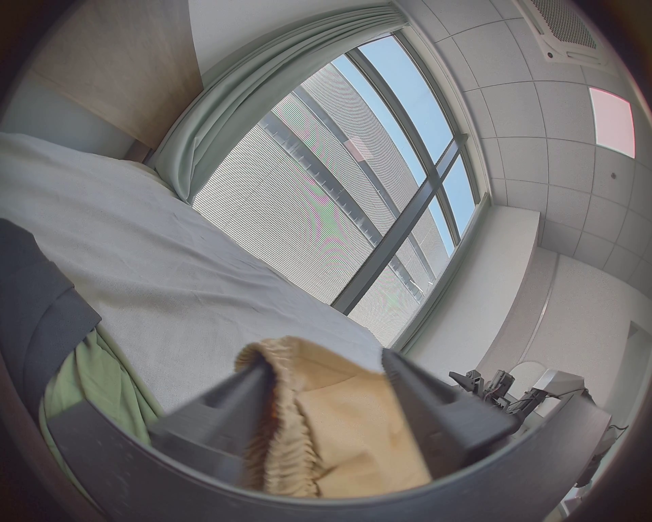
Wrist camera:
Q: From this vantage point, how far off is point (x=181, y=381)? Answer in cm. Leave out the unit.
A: 11.9
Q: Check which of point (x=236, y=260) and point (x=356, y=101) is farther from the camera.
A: point (x=356, y=101)
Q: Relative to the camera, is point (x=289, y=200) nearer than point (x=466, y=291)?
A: Yes
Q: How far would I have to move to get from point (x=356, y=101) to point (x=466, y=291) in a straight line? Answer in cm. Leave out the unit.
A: 224.0
